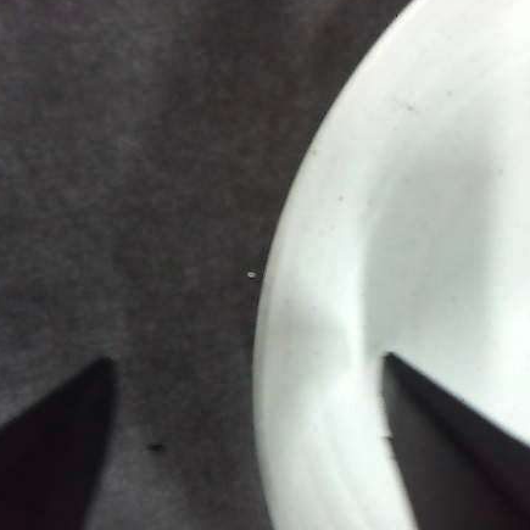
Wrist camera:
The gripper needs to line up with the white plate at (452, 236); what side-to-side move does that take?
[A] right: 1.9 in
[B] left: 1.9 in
A
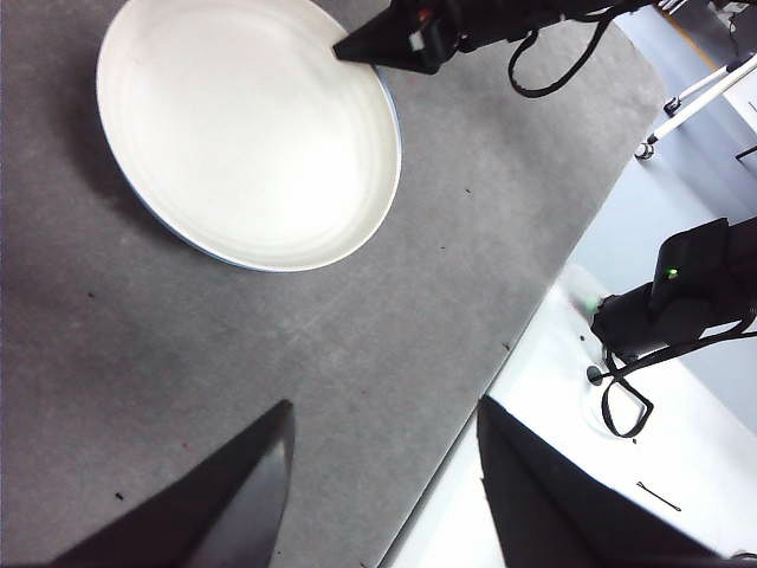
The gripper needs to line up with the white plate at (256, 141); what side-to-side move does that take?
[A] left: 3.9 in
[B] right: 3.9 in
A
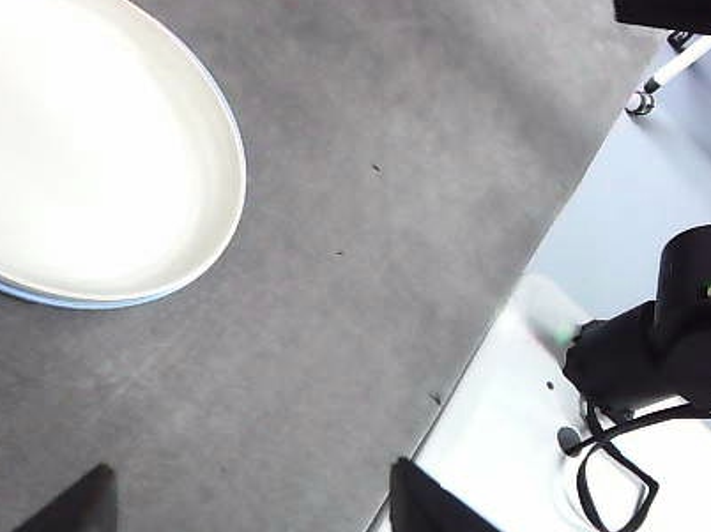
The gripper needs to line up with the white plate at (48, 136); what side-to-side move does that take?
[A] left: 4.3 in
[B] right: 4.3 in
A
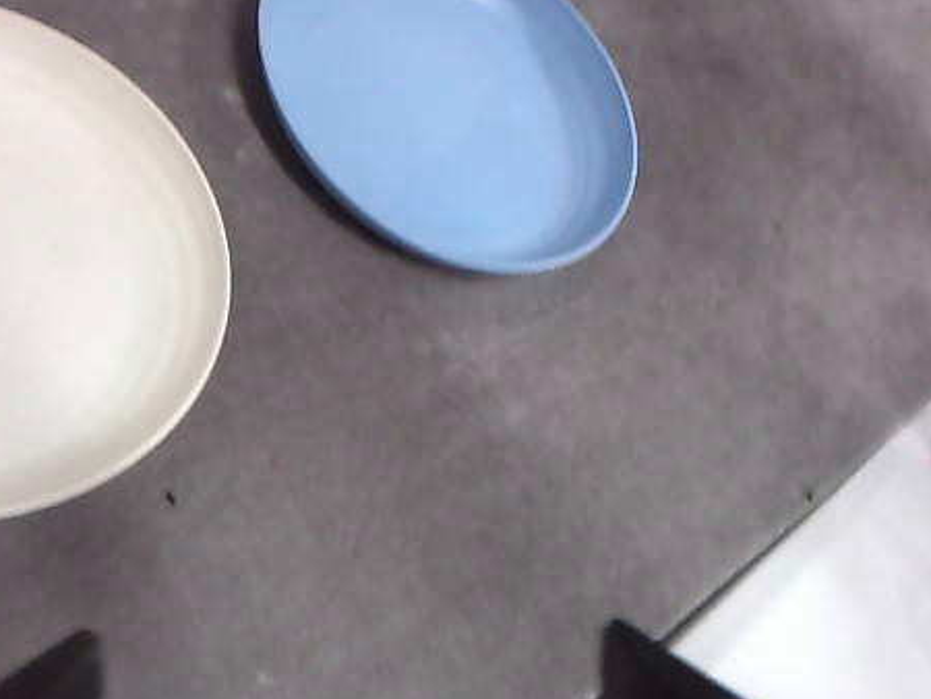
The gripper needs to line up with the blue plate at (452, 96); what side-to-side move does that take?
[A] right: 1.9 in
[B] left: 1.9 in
A
